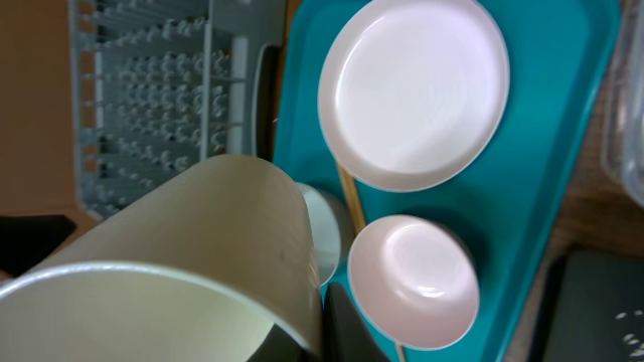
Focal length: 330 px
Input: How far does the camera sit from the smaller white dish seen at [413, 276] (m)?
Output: 0.313 m
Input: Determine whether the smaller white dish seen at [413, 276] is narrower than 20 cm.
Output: yep
